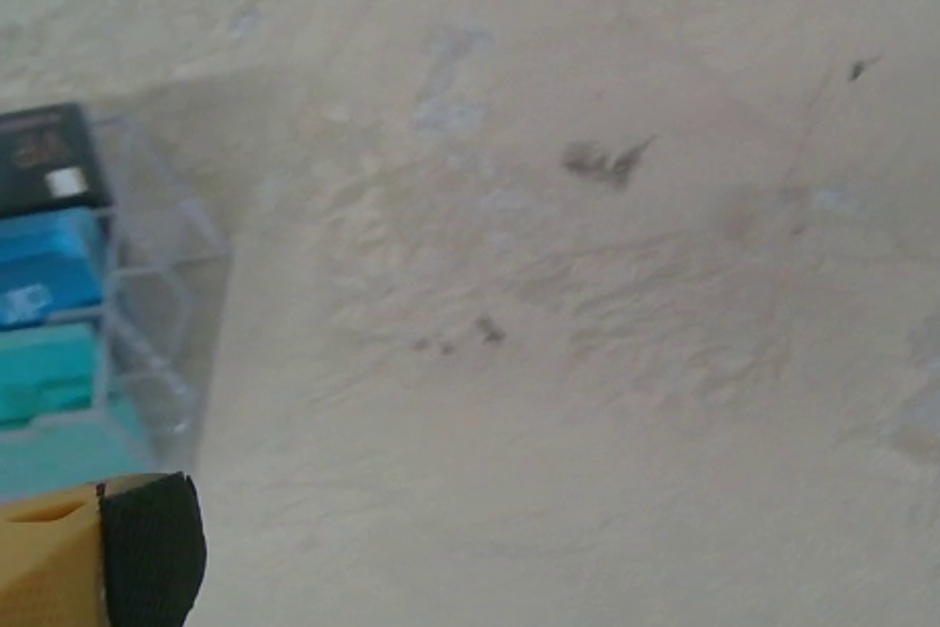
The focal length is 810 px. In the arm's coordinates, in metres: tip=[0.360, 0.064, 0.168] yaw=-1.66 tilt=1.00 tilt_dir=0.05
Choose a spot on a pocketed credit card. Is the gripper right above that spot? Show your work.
Pocketed credit card: pixel (19, 269)
Going straight down, the gripper lands at: (702, 611)
Gap right in the picture ≈ -0.217 m
Gap up in the picture ≈ 0.101 m
Picture right, in the arm's axes = (cos(yaw), sin(yaw)) = (cos(-1.66), sin(-1.66)) = (-0.089, -0.996)
Picture up, in the arm's axes = (-sin(yaw), cos(yaw)) = (0.996, -0.089)
Move = gap right * picture right + gap up * picture up = -0.217 * (-0.089, -0.996) + 0.101 * (0.996, -0.089) = (0.120, 0.207) m
New position = tip + move = (0.360, 0.064) + (0.120, 0.207) = (0.480, 0.271) m
Length of the move = sqrt(0.120^2 + 0.207^2) = 0.239 m
Lined up (within 0.02 m)? 0.239 >= 0.02, so no
